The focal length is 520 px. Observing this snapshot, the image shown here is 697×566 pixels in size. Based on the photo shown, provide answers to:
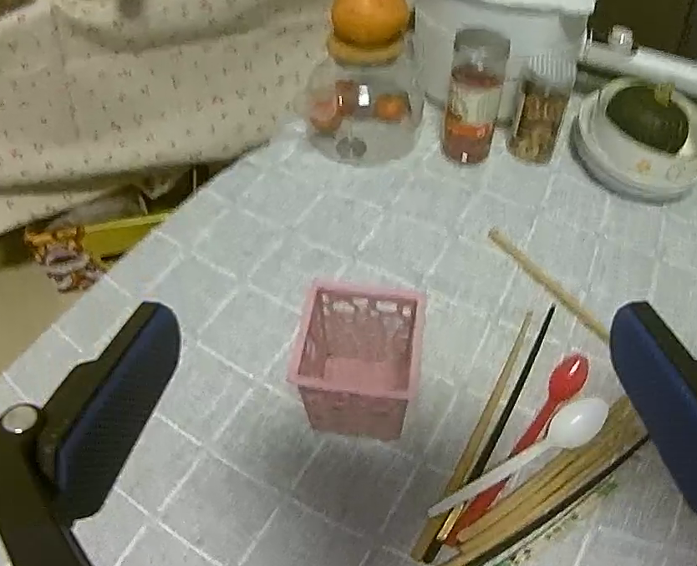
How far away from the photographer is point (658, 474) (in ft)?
1.111

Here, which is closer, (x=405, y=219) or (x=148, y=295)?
(x=148, y=295)

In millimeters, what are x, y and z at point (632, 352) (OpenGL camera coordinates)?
(61, -18, -100)

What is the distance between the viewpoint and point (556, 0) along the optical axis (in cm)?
45.1

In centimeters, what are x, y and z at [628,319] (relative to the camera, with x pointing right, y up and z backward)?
(6.1, -1.1, -10.2)

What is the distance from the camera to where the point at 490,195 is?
526 millimetres

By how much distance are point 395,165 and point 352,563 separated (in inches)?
16.04

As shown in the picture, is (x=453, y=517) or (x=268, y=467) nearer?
(x=453, y=517)

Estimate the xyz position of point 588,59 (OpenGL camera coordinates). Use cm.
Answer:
(30.2, 27.0, -54.8)

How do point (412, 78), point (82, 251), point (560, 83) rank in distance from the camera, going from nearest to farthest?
point (560, 83)
point (412, 78)
point (82, 251)

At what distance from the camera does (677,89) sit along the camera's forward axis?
1.711 ft

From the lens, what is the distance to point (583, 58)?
0.549m

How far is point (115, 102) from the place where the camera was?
2.073ft

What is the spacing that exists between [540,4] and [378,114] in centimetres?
21.2

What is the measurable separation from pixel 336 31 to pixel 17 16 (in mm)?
430

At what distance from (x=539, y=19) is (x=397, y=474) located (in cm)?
46.2

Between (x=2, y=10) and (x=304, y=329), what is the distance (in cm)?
59.0

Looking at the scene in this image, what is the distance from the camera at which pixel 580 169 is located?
54.9cm

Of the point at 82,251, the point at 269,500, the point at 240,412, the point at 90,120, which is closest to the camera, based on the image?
the point at 269,500

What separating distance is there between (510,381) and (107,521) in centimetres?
33.4

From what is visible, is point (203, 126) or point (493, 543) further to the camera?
point (203, 126)

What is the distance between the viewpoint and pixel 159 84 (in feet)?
2.123

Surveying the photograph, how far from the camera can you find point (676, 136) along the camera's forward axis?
1.492 feet
